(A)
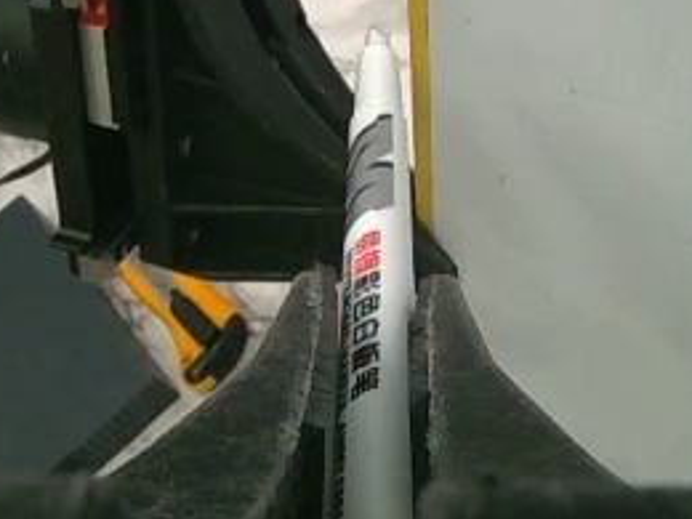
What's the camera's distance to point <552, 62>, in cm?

Maybe 21.8cm.

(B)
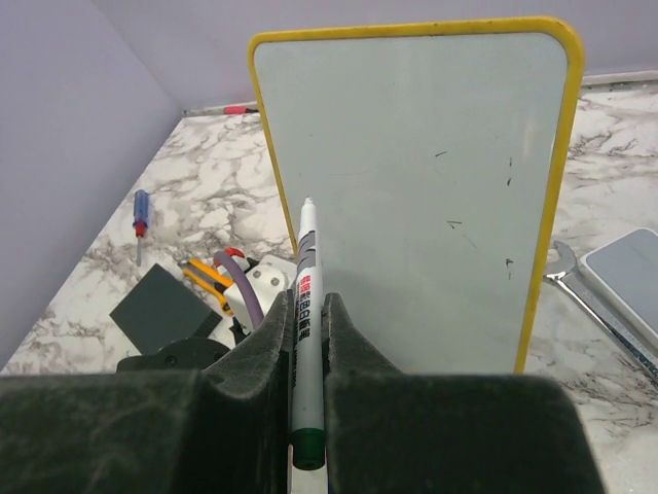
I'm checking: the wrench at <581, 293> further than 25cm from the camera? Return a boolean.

true

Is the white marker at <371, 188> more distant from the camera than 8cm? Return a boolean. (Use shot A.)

true

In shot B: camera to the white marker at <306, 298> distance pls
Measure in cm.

Somewhere near 13.9cm.

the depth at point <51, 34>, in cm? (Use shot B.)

Roughly 69.0cm.

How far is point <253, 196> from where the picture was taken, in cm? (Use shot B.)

It's roughly 64.5cm from the lens.

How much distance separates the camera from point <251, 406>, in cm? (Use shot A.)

10.1cm.

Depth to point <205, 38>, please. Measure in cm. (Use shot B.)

About 72.5cm.

